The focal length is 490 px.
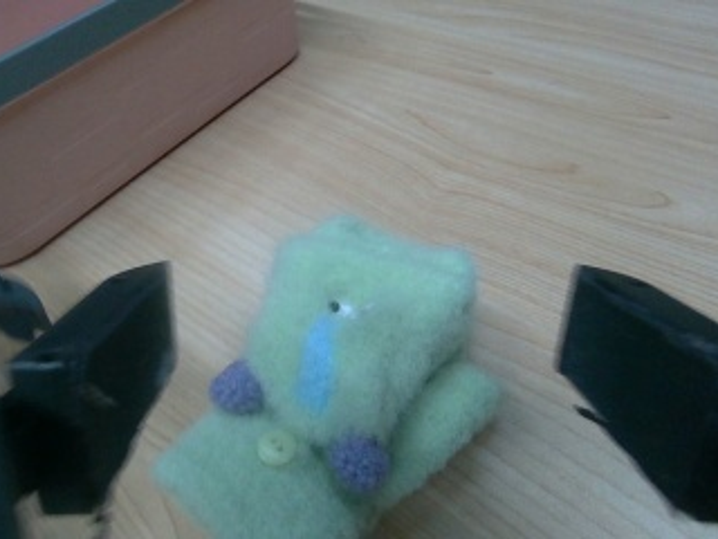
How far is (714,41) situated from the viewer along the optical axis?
311mm

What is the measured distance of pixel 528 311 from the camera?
0.662 ft

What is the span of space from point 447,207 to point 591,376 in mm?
158

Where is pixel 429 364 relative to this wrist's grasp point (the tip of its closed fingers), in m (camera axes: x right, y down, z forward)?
(0.024, 0.025, 0.050)

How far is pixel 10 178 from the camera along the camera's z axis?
0.668ft

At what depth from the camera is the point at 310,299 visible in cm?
16.5

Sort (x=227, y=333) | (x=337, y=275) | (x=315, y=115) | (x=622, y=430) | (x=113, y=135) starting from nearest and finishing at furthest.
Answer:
(x=622, y=430) < (x=337, y=275) < (x=227, y=333) < (x=113, y=135) < (x=315, y=115)

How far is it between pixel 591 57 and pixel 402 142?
0.138 m

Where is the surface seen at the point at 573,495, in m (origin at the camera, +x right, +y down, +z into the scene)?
(0.067, 0.071, 0.160)

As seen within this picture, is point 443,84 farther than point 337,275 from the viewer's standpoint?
Yes

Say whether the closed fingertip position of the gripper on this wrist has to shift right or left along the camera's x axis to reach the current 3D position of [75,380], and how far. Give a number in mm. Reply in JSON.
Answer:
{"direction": "left", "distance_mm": 36}

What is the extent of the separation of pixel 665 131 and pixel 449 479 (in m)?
0.214

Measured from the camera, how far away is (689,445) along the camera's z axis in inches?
2.69

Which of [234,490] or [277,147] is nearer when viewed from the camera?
[234,490]

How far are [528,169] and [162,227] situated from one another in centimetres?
18.7

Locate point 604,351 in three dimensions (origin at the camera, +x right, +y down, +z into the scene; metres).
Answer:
(0.040, 0.013, 0.083)

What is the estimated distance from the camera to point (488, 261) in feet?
0.714

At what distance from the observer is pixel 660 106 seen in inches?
10.84

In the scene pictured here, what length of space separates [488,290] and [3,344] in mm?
212

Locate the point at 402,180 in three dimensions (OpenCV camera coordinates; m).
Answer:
(0.022, -0.045, 0.252)

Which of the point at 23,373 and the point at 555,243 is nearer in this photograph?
the point at 23,373

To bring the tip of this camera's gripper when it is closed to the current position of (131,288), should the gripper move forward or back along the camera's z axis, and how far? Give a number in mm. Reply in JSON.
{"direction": "back", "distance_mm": 31}

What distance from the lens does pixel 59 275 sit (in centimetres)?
22.6

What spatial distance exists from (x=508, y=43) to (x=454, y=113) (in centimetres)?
8.3

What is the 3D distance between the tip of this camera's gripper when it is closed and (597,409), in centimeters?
5.2

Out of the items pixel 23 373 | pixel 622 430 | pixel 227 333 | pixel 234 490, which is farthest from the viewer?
pixel 227 333

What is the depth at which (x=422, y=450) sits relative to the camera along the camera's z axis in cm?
15.3
